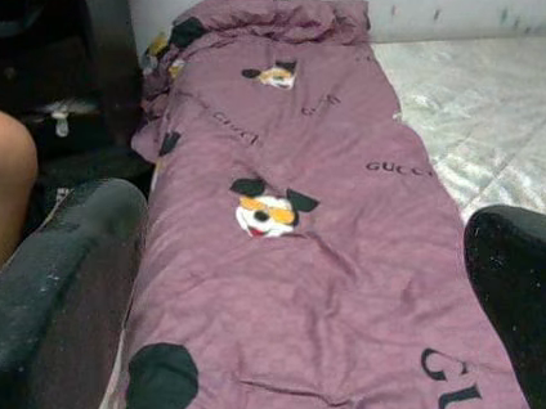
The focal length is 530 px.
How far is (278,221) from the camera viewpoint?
2.323 ft

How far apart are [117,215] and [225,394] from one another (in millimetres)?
442

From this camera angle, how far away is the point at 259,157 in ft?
2.730

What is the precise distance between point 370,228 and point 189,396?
31.4 cm

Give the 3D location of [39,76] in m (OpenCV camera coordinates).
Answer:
(-0.425, -0.233, 0.951)

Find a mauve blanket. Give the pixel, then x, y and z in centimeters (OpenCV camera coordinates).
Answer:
[312,265], at (4.6, 7.2, 63.2)

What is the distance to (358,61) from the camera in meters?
1.131

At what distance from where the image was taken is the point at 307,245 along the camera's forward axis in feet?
2.184

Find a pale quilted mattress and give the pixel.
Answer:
(544, 109)

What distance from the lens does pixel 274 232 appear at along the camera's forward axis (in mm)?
691

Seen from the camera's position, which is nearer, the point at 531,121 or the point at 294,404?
the point at 294,404

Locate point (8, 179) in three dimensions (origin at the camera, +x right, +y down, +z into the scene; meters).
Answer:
(-0.346, -0.033, 0.689)

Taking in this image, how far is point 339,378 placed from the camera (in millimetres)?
500

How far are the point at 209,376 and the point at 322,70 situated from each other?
0.752 meters

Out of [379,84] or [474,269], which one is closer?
[474,269]

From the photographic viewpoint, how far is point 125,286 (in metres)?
0.092

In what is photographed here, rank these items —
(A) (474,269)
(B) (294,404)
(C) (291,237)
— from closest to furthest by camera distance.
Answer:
(A) (474,269), (B) (294,404), (C) (291,237)

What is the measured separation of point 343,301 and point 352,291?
19mm

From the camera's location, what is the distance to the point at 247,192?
0.762m
